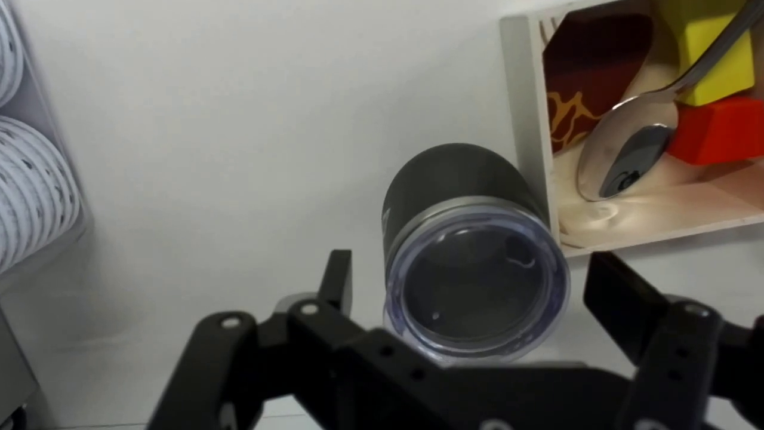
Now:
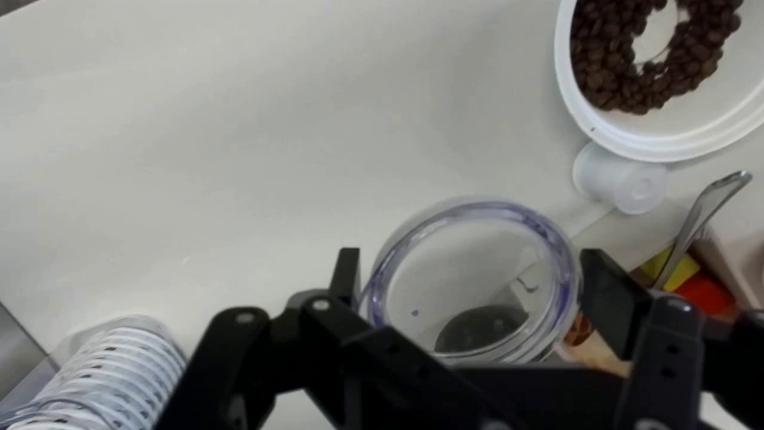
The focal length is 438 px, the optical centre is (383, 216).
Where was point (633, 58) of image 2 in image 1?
out of view
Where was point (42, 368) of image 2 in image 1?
out of view
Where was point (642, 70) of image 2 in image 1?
out of view
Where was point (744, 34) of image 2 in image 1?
out of view
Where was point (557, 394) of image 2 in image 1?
on the gripper
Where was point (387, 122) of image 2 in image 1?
out of view
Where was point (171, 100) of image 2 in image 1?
out of view
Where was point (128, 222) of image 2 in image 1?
out of view
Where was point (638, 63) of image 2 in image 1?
out of view
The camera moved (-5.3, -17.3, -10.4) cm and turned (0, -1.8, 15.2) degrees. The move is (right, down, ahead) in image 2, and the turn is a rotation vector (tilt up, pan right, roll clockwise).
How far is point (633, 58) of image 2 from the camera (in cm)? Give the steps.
Same point in image 1: out of view, so can't triangulate
Depth by eye ≈ 28.7 cm
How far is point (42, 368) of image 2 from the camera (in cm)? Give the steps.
Same point in image 1: out of view, so can't triangulate
Depth by eye ≈ 36.9 cm
